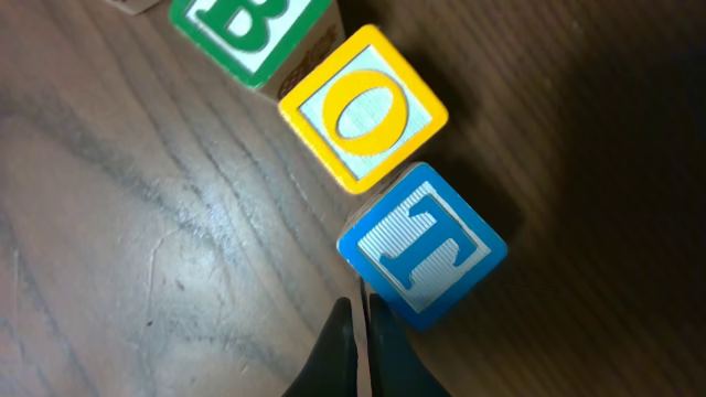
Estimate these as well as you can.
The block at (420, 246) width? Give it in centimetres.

3.2 cm

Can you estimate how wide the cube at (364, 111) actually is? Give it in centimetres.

2.9 cm

